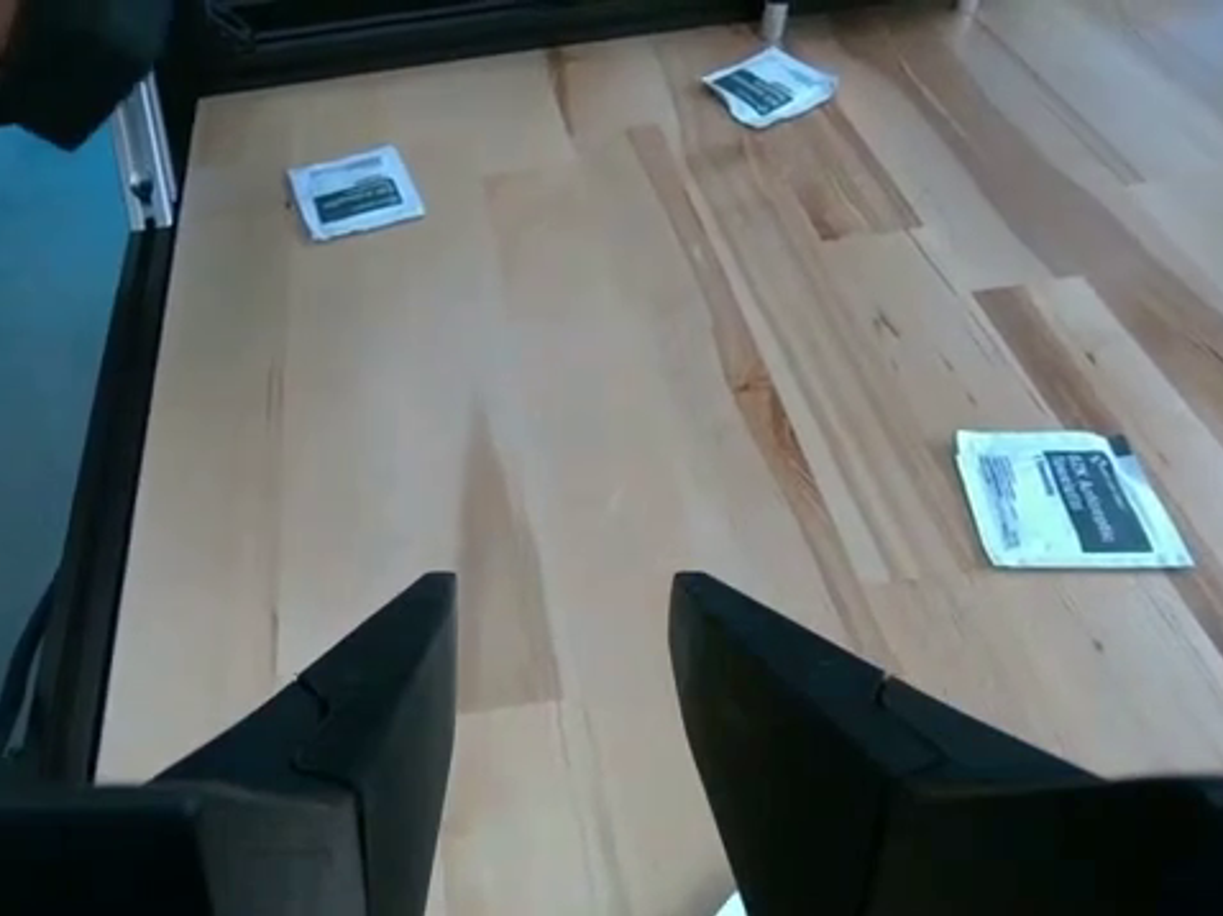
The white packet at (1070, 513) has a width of 5.7 cm.
